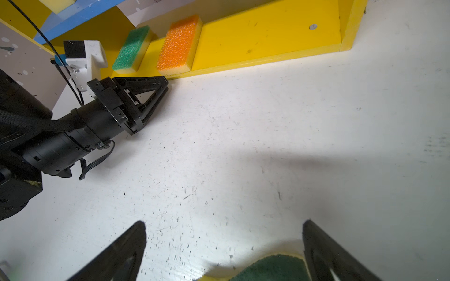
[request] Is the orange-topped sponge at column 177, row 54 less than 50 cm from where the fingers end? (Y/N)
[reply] Y.
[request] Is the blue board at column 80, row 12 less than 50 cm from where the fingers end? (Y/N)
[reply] Y.
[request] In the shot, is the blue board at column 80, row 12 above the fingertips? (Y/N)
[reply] Y.
